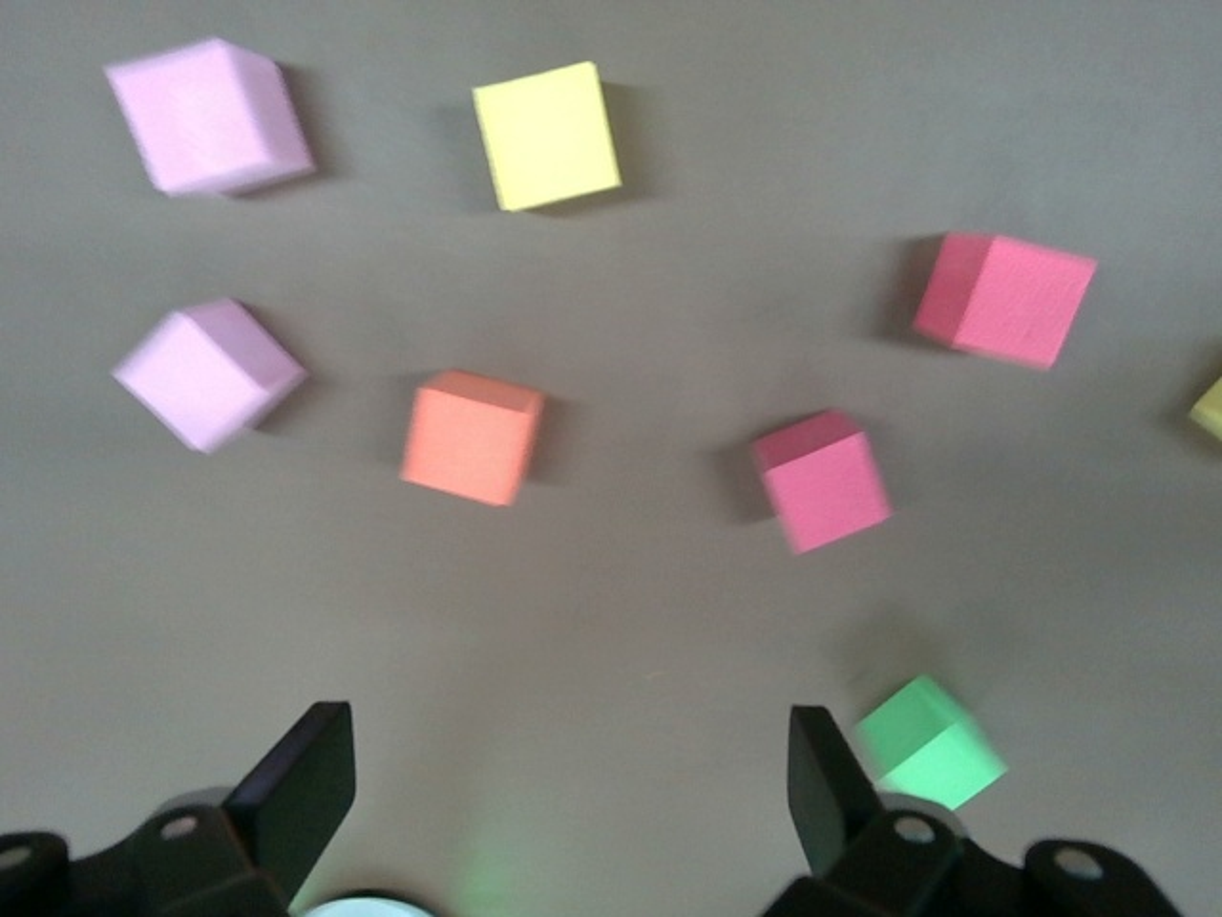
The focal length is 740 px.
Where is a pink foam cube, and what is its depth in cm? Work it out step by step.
Location: (205, 106)
Opposite edges: (135, 141), (287, 96)
Span in the image = √((287 - 135)² + (141 - 96)²) = 159 px
Real span ≈ 8.4 cm
Distance from the camera = focal length · real span / span in the image = 740 · 8.4 / 159 = 39.1 cm
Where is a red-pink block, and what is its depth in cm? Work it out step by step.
Location: (816, 463)
Opposite edges: (800, 423), (845, 535)
Span in the image = √((845 - 800)² + (535 - 423)²) = 121 px
Real span ≈ 7.7 cm
Distance from the camera = focal length · real span / span in the image = 740 · 7.7 / 121 = 47.1 cm
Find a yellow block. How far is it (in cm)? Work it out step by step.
Location: (545, 128)
Opposite edges: (488, 152), (607, 123)
Span in the image = √((607 - 488)² + (152 - 123)²) = 122 px
Real span ≈ 6.3 cm
Distance from the camera = focal length · real span / span in the image = 740 · 6.3 / 122 = 38.2 cm
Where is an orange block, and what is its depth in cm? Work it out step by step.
Location: (472, 421)
Opposite edges: (414, 422), (529, 450)
Span in the image = √((529 - 414)² + (450 - 422)²) = 118 px
Real span ≈ 6.9 cm
Distance from the camera = focal length · real span / span in the image = 740 · 6.9 / 118 = 43.3 cm
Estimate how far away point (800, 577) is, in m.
0.534
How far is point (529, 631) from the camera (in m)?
0.551
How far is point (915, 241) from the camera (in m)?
0.456
